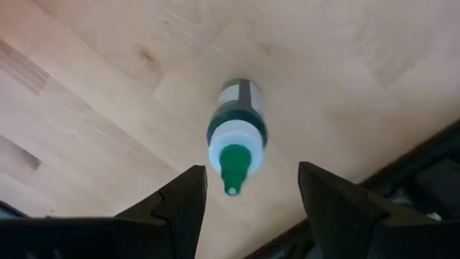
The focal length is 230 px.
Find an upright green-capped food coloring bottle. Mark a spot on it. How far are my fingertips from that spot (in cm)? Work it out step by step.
Where the fingertips would meet: at (252, 170), depth ~ 10.9 cm
Upright green-capped food coloring bottle: at (236, 131), depth ~ 12.9 cm
Forward = object depth - fingertip depth = 12.9 - 10.9 = 2.0 cm
Right of the fingertips ~ -0.7 cm
Down from the fingertips ~ -1.8 cm
Distance = sqrt(forward**2 + right**2 + down**2) = sqrt(2.0**2 + (-0.7)**2 + (-1.8)**2) = 2.8 cm
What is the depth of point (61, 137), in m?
0.231
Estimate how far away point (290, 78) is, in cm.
19.5
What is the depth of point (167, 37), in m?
0.184
